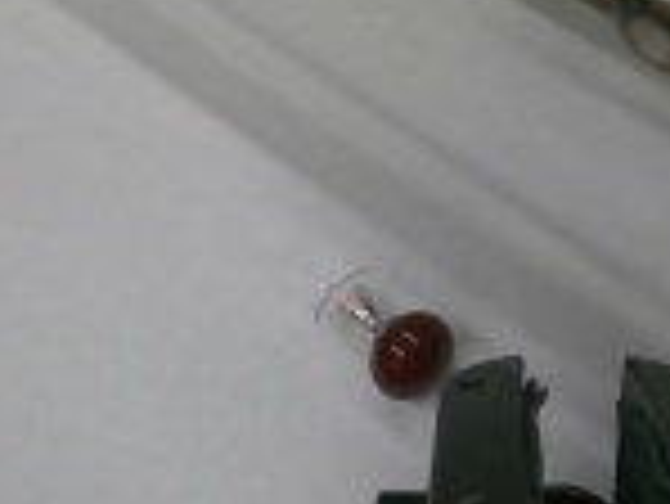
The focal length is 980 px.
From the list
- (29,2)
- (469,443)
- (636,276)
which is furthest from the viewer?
(29,2)

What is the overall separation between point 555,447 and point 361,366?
0.03 m

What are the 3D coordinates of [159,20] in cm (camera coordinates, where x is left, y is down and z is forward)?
(2.6, -3.5, 15.8)

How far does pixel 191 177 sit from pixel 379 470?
0.169ft

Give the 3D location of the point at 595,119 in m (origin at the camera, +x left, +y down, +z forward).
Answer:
(-0.036, -0.018, 0.133)

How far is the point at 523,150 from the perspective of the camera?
0.13 metres

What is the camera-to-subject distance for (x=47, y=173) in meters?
0.15

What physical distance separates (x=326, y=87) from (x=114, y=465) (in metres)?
0.06

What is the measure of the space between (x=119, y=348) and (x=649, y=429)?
78 mm

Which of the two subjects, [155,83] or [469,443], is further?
[155,83]

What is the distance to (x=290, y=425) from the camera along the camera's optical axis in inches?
4.94

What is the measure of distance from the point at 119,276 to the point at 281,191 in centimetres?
2.5

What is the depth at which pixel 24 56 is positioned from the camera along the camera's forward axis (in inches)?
6.36

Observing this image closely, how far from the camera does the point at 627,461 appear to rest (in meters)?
0.09

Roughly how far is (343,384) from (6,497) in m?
0.05

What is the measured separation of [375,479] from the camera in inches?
4.71

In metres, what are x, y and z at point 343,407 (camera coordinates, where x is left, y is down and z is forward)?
(-0.001, 0.020, 0.125)

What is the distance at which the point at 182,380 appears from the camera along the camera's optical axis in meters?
0.13

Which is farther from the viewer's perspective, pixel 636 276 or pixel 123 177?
pixel 123 177

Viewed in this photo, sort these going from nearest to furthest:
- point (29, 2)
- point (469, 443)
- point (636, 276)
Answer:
point (469, 443) < point (636, 276) < point (29, 2)

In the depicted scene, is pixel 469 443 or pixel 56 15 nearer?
pixel 469 443

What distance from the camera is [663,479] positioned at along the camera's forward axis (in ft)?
0.25

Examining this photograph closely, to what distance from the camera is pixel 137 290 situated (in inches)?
5.48
